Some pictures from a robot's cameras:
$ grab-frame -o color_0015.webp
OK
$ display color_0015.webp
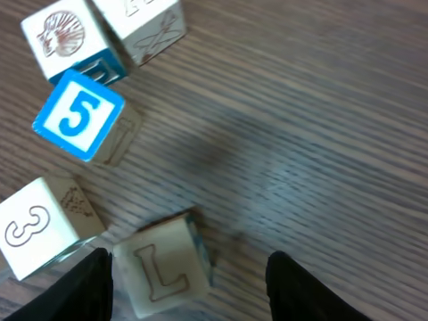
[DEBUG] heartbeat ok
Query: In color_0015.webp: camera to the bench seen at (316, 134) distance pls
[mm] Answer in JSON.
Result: {"value_mm": 144}
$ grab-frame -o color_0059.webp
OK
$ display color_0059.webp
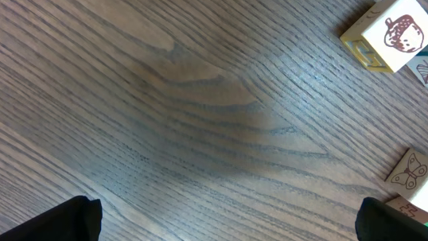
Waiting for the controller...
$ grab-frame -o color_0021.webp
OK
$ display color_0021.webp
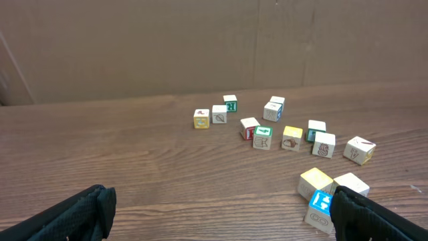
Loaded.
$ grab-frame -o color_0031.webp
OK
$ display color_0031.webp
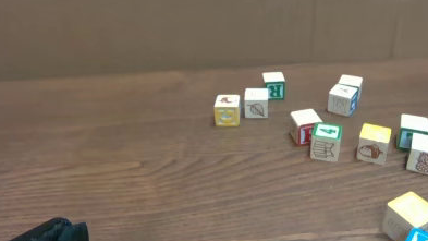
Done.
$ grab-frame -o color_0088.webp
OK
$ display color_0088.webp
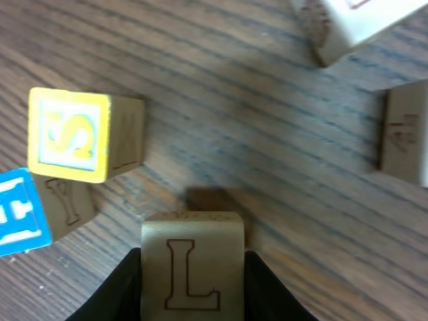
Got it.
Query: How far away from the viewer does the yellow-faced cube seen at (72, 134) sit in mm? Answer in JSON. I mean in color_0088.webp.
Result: {"value_mm": 96}
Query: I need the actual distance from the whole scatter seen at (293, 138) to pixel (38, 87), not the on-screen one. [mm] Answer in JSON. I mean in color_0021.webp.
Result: {"value_mm": 708}
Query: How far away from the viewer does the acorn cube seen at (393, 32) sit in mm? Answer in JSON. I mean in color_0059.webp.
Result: {"value_mm": 137}
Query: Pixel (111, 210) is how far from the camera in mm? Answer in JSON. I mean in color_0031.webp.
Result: {"value_mm": 345}
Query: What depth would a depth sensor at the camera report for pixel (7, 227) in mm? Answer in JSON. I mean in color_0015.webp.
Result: {"value_mm": 109}
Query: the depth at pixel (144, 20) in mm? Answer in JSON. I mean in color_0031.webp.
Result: {"value_mm": 606}
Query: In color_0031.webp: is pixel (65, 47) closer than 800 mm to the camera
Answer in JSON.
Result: {"value": true}
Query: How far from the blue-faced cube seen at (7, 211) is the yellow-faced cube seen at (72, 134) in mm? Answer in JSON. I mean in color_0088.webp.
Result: {"value_mm": 41}
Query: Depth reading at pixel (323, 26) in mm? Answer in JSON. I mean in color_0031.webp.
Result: {"value_mm": 589}
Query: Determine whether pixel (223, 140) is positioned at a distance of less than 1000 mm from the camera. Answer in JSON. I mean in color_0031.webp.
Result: {"value": true}
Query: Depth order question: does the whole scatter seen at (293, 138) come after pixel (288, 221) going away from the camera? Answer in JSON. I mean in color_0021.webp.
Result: {"value": true}
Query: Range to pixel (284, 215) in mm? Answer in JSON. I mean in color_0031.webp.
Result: {"value_mm": 317}
